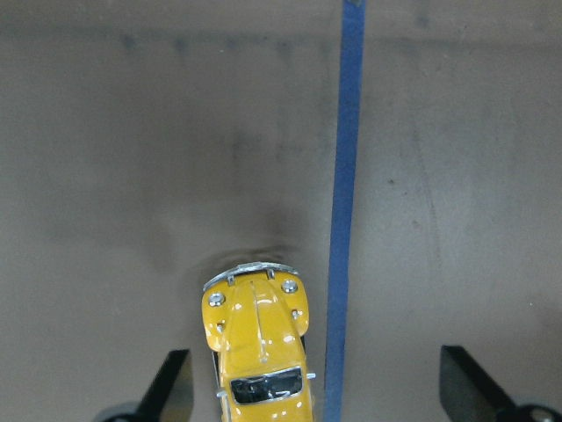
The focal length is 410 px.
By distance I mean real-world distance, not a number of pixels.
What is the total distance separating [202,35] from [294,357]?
14.0 cm

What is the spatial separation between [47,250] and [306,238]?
116mm

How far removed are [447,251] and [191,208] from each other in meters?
0.134

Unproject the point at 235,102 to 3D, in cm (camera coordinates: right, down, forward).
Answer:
(-2.2, -4.5, 17.4)

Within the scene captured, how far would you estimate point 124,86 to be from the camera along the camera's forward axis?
0.538 ft

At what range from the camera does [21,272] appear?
17.7 centimetres

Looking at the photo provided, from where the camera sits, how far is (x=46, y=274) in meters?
0.179

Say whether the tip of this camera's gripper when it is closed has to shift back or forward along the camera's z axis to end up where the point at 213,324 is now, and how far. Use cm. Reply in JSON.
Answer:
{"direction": "forward", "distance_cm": 2.0}

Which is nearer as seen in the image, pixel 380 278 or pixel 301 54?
pixel 301 54

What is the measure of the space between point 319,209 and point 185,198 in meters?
0.062

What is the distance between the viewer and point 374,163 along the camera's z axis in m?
0.193

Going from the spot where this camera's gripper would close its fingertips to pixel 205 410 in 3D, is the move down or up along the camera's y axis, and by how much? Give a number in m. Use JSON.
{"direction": "down", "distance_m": 0.047}

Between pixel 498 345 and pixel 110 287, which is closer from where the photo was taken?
pixel 110 287

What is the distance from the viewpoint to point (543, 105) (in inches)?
7.95

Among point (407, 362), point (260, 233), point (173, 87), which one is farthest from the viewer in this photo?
point (407, 362)

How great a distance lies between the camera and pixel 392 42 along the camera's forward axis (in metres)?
0.179

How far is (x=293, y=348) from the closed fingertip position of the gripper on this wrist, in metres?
0.018

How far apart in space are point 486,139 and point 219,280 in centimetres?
14.8

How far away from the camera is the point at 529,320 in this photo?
9.43 inches

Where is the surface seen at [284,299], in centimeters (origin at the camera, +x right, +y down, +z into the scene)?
(-0.1, 4.1, 18.2)

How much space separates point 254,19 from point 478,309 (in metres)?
0.193

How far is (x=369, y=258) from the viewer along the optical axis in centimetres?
20.7

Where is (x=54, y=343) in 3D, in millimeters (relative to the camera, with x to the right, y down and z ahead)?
(-108, 63, 189)

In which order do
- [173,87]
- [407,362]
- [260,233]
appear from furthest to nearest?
[407,362]
[260,233]
[173,87]

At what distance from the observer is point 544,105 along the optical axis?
20.2 cm

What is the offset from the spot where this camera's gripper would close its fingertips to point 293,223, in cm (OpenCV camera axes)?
(-0.7, -5.3, 3.5)
